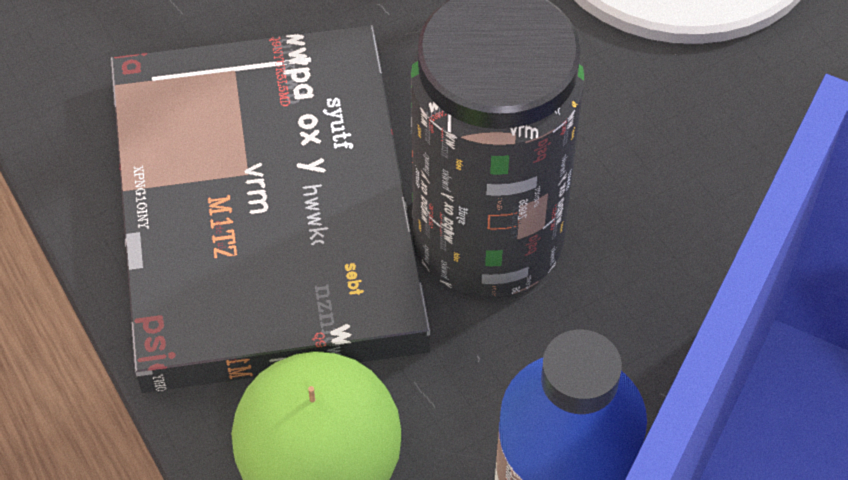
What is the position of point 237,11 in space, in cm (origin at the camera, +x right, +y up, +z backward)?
(-10.3, 12.6, -93.1)

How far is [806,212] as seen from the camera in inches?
27.78

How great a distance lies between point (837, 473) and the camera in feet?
2.546

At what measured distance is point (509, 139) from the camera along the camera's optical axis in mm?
719

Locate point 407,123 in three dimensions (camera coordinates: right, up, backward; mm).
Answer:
(-9, 61, -889)

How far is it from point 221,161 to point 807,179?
0.313m

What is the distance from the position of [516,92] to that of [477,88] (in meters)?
0.016

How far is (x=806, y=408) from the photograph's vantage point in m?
0.794

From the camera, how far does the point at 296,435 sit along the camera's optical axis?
0.717 metres

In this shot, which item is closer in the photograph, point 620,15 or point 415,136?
point 415,136

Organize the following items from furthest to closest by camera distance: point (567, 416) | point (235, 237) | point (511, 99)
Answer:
point (235, 237), point (511, 99), point (567, 416)

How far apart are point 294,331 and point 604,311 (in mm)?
152

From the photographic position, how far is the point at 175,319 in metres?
0.798

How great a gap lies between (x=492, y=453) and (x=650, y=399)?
0.264 ft

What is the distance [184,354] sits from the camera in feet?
2.586

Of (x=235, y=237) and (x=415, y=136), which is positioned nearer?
(x=415, y=136)

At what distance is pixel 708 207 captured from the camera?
860 mm
